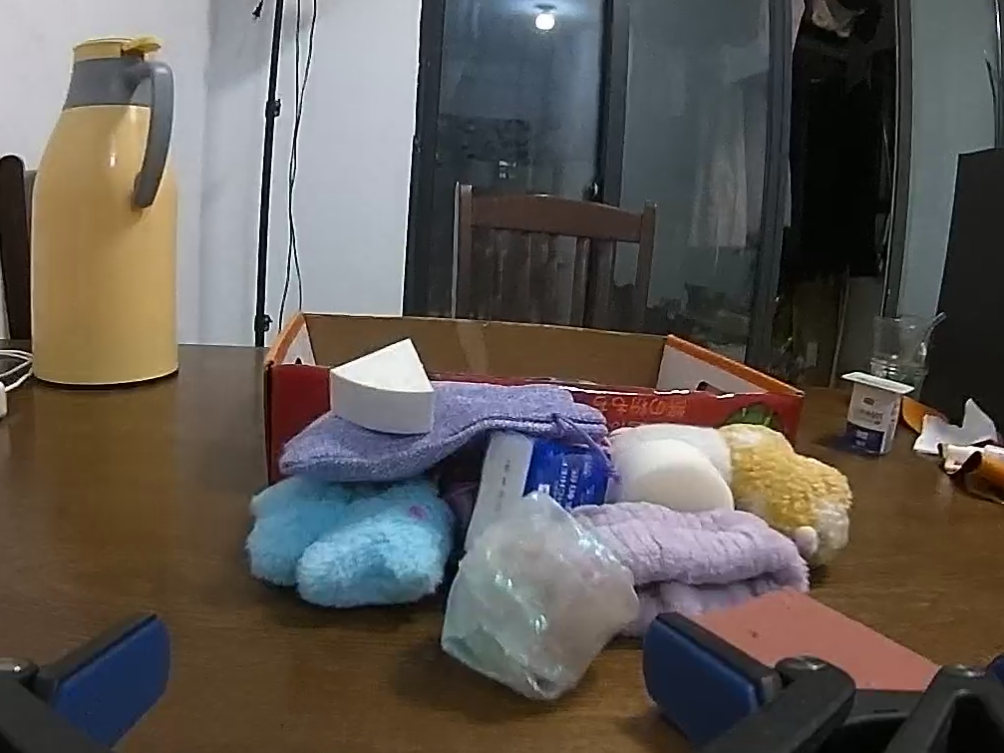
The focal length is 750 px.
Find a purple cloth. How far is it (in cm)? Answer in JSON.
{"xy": [413, 435], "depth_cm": 29.7}
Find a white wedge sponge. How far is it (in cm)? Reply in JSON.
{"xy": [383, 390], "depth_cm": 28.7}
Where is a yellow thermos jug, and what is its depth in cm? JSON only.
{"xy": [104, 220], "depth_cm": 56.5}
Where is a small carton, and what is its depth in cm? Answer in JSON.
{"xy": [875, 415], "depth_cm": 56.3}
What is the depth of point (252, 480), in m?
0.42
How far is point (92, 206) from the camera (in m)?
0.56
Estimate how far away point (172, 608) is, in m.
0.28
